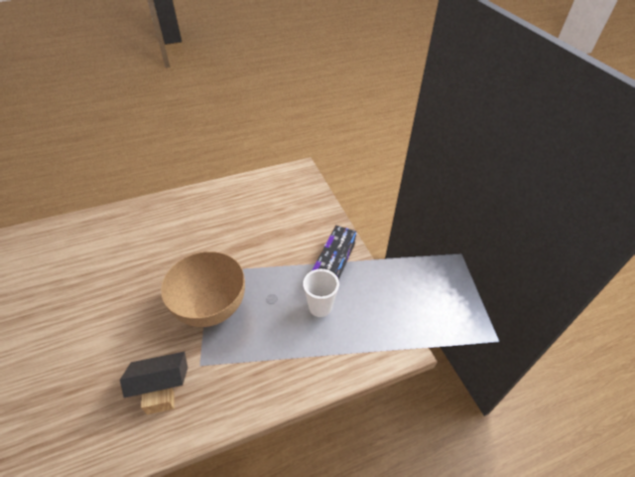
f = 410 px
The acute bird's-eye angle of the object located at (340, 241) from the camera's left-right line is 68°.
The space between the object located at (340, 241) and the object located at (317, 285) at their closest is 9 millimetres.
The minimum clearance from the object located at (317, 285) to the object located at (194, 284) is 116 millimetres.
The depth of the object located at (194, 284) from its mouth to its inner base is 82 millimetres.
